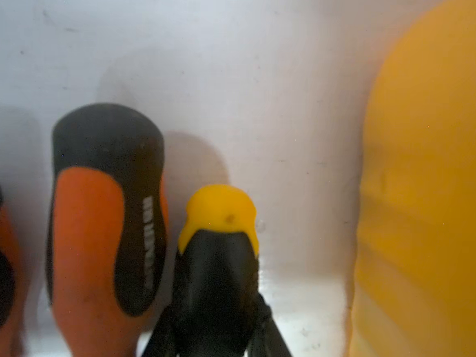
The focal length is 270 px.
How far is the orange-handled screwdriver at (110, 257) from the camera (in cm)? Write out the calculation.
True size ≈ 2.7 cm
Edge pixels: (48, 254), (164, 260)
Size in pixels = √((164 − 48)² + (260 − 254)²) = 116 px
Distance from the camera = focal length × true size / size in pixels = 270 × 2.7 / 116 = 6.3 cm
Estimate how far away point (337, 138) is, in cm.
9.6
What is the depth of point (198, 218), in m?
0.075
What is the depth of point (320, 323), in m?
0.109
